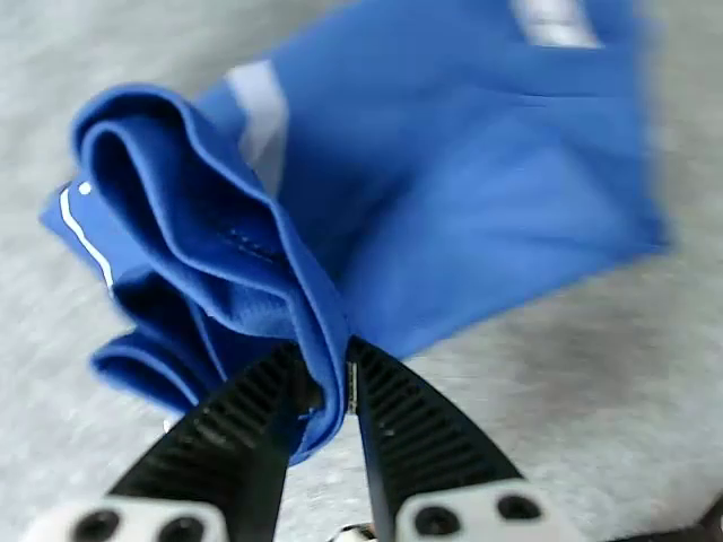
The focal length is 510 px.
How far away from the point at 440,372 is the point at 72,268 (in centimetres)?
17.1

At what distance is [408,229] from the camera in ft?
0.654

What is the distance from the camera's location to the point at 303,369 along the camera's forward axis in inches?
4.69

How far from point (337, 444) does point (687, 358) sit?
170mm

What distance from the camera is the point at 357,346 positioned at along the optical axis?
0.128m

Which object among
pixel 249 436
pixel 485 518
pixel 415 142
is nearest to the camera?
pixel 485 518

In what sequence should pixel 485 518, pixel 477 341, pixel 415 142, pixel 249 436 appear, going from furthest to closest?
1. pixel 477 341
2. pixel 415 142
3. pixel 249 436
4. pixel 485 518

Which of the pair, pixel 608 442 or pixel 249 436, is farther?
pixel 608 442

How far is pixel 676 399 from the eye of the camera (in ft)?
0.807

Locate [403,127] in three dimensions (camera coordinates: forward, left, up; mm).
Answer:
(186, -20, 50)

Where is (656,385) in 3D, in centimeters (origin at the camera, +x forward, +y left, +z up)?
(24.3, -14.6, -5.7)

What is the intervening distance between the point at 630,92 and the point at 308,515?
25.0 centimetres

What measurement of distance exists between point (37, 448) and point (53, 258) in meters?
0.111

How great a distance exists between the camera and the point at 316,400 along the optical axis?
4.78 inches

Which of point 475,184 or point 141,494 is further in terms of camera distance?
point 475,184

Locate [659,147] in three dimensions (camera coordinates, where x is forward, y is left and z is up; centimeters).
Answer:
(20.0, -12.0, 4.6)

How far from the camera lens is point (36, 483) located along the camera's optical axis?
10.81 inches

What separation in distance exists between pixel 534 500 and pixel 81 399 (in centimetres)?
23.9

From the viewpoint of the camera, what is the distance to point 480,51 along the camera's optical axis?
7.01 inches

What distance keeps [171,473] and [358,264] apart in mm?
129

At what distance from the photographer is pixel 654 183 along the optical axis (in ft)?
0.669

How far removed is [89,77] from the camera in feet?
0.634

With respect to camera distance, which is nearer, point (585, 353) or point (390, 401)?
point (390, 401)
